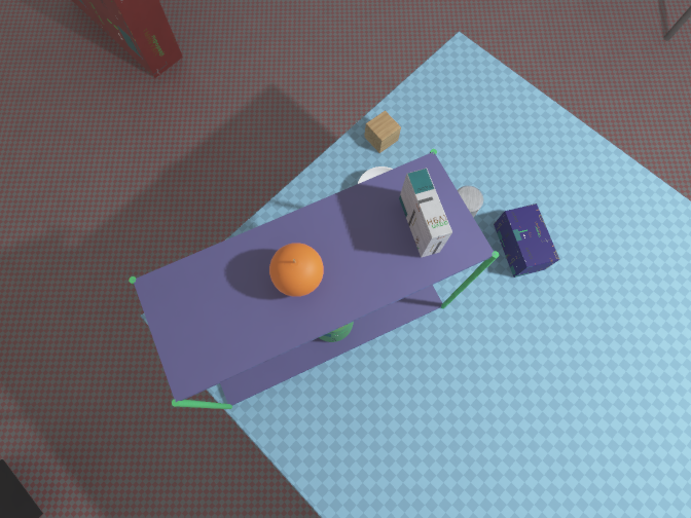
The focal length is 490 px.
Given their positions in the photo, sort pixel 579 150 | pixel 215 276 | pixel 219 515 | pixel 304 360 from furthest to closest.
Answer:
pixel 219 515 → pixel 579 150 → pixel 304 360 → pixel 215 276

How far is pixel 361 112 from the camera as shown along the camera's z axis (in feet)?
6.642

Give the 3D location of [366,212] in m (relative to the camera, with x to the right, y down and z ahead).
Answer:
(0.029, -0.065, 0.671)

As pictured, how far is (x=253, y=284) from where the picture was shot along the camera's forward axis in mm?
635

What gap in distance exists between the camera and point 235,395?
2.946 ft

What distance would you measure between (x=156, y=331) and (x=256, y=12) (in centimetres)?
197.6

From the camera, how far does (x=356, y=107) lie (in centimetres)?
203.2

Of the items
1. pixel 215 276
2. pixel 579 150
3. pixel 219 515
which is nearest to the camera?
pixel 215 276

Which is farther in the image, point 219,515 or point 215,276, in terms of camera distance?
point 219,515

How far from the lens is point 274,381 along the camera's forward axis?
0.907 metres

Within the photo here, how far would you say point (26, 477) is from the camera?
1.569 metres

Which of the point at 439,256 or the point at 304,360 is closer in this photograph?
the point at 439,256

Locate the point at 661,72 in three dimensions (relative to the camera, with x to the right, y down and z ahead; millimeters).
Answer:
(1345, -796, 2116)

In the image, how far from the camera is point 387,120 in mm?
1035

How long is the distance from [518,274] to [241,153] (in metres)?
1.326

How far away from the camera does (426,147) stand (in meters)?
1.078

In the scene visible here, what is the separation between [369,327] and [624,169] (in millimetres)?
659

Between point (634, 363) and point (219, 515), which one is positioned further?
point (219, 515)

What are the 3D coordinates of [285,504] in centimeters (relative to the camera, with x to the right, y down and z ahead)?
(-19.6, 79.5, 156.7)

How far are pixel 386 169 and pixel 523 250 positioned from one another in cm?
31.9

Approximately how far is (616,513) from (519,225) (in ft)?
1.750

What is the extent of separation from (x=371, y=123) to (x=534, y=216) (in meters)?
0.379

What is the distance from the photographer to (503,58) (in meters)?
2.123
